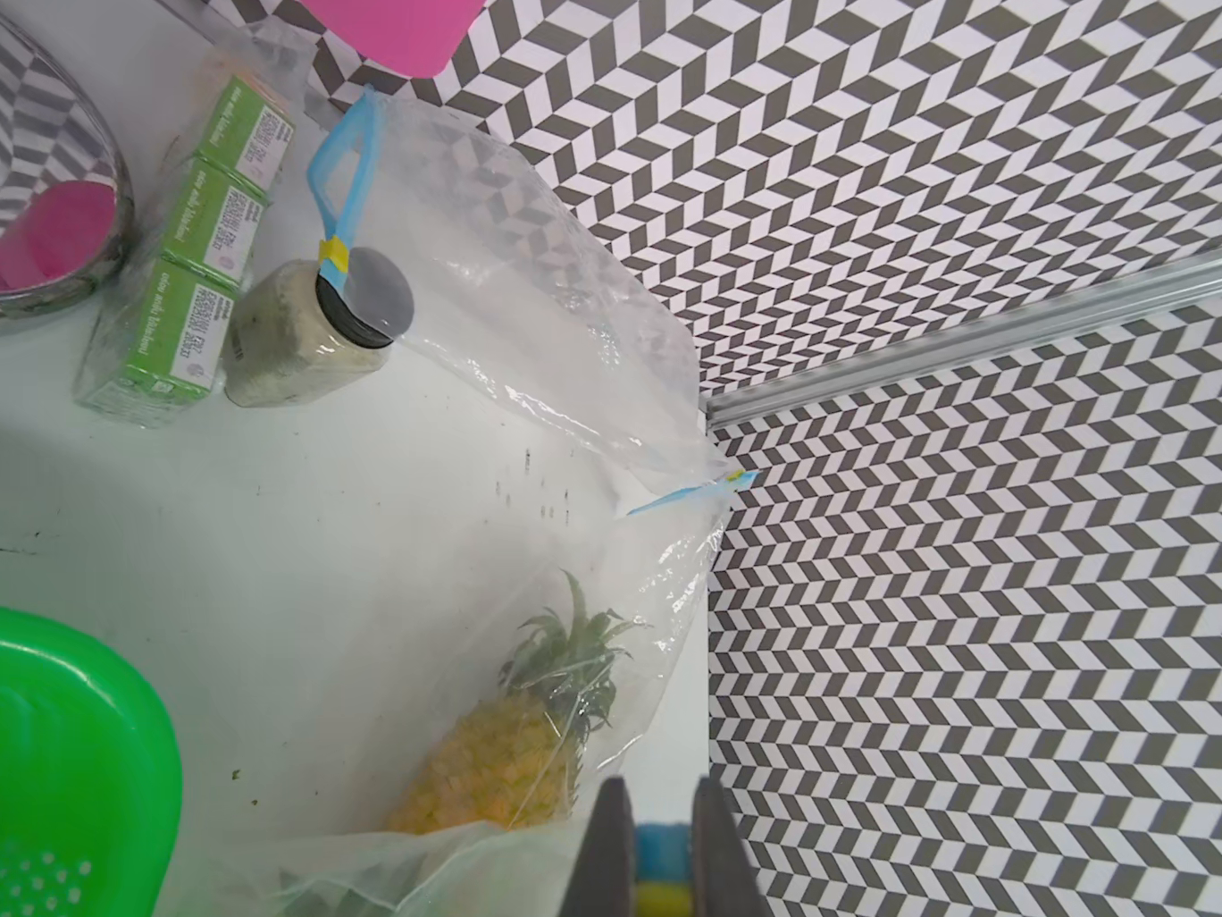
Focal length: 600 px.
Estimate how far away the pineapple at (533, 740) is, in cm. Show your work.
Real size ≈ 7.1 cm
Opposite edges: (482, 703), (577, 771)
Apparent size = √((577 - 482)² + (771 - 703)²) = 117 px
Depth = focal length × real size / apparent size = 600 × 7.1 / 117 = 36.4 cm
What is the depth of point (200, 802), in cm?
29.4
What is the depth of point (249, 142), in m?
0.303
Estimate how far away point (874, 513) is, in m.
0.708
